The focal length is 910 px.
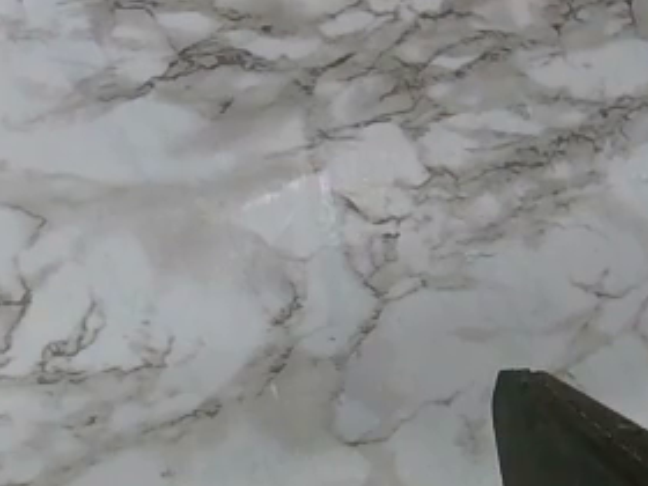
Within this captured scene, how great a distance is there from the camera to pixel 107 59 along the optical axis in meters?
0.344

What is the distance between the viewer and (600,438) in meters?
0.112

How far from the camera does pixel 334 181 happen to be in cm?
37.0

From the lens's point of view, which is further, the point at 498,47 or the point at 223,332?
the point at 498,47

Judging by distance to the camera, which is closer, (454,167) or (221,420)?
(221,420)

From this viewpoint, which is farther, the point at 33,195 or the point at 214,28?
the point at 214,28

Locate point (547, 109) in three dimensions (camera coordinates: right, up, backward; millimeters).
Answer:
(98, 58, -407)

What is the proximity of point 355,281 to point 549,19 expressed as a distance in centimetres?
15.0

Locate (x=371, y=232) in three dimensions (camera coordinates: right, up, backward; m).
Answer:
(0.019, 0.004, -0.373)

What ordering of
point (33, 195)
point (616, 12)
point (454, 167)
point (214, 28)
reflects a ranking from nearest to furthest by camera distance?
point (33, 195) → point (214, 28) → point (454, 167) → point (616, 12)

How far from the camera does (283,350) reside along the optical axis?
0.356 metres

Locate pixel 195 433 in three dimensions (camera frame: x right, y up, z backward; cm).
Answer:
(-4.9, -7.3, -34.2)

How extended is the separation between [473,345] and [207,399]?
11.6 centimetres

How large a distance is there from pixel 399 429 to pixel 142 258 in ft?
0.411

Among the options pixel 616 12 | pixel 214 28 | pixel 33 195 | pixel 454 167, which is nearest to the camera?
pixel 33 195

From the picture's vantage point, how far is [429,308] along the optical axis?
1.243ft

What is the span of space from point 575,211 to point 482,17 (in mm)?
94

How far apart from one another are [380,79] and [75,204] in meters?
0.136

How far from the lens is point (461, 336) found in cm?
38.3

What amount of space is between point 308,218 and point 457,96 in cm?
8.6

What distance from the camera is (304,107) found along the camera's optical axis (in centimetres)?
36.9

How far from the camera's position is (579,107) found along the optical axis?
0.412 metres

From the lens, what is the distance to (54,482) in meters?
0.323
